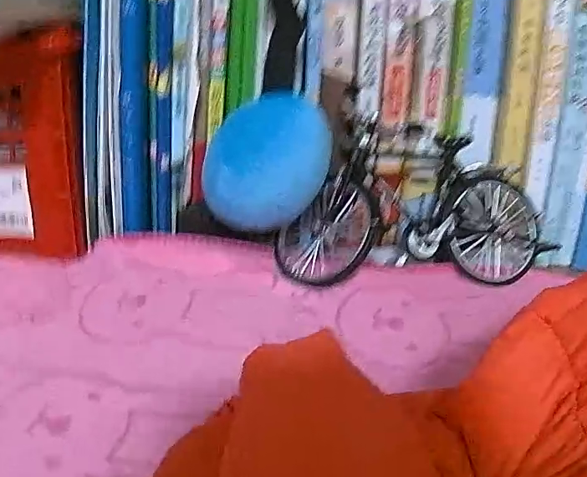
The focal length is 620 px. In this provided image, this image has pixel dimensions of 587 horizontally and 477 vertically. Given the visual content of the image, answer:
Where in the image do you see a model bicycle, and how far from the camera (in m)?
(406, 214), 0.365 m

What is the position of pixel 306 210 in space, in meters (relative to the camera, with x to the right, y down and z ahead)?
(0.007, -0.016, 0.346)

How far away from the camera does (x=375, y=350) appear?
0.28 m

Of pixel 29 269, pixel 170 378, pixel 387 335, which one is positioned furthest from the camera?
pixel 29 269

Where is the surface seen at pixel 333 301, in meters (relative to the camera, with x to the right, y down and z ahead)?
(0.021, 0.032, 0.321)

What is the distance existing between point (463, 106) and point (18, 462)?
314 millimetres

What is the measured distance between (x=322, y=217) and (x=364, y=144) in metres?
0.05

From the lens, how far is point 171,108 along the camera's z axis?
1.120 feet

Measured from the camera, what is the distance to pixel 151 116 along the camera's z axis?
352mm

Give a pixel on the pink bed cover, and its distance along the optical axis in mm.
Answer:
[22, 348], 266 mm

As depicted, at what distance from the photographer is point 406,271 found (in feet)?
1.17

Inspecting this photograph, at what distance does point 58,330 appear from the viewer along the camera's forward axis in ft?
0.93

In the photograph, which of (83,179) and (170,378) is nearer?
(170,378)

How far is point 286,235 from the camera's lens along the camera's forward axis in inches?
13.89

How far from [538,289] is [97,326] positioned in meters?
0.25

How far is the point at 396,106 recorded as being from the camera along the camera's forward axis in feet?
1.20

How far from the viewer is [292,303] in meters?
0.32

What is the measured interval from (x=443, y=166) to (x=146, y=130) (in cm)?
17.6

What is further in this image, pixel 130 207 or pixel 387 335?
pixel 130 207
